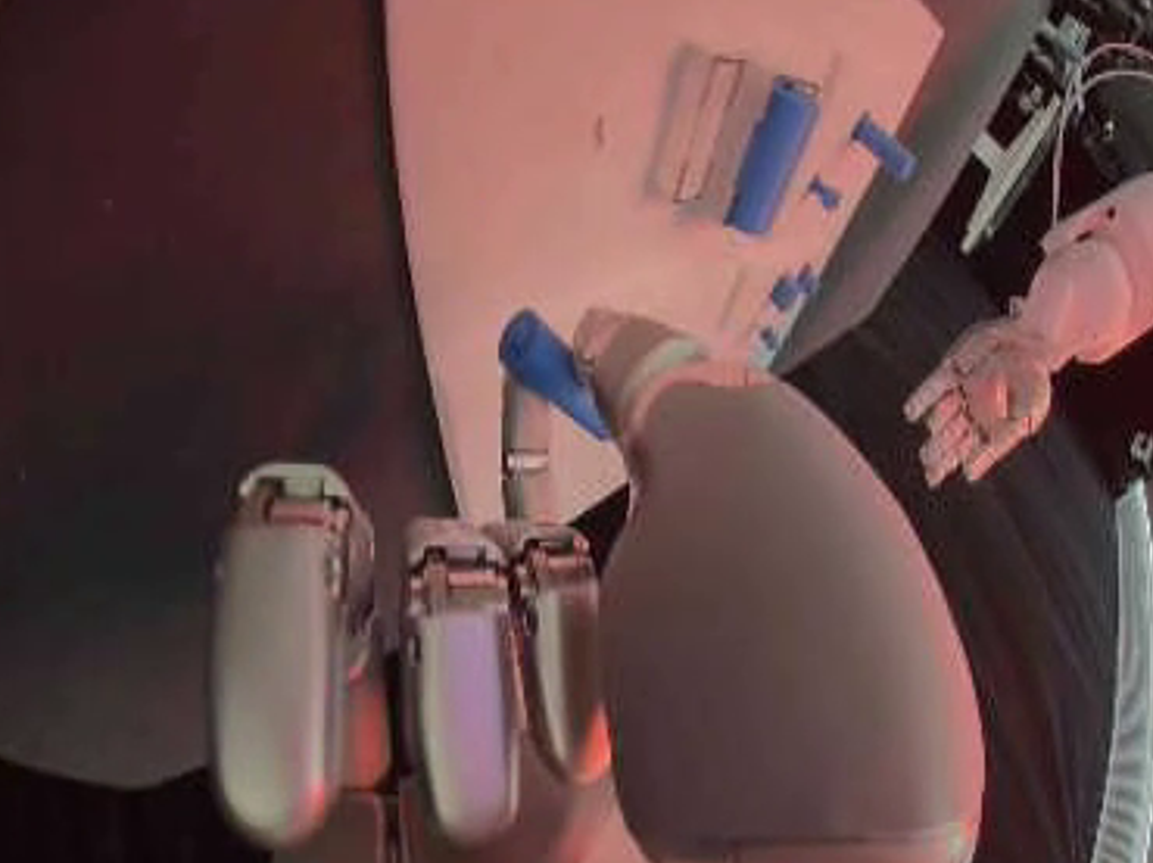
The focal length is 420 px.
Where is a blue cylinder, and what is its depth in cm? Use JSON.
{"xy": [793, 113], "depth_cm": 14.7}
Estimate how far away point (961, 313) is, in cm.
136.3
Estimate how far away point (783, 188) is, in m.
0.179
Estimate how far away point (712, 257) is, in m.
0.238
